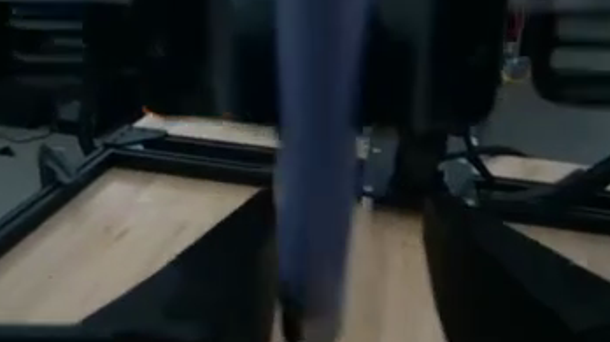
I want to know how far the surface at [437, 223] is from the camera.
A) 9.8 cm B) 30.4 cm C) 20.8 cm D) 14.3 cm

A

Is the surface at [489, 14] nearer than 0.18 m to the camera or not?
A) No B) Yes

B

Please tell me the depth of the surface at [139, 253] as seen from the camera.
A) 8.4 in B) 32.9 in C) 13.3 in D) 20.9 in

D

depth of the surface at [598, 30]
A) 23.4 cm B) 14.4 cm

B

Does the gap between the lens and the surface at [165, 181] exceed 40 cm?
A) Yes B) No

A

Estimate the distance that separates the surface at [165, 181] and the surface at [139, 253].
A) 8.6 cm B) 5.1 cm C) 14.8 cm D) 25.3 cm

C

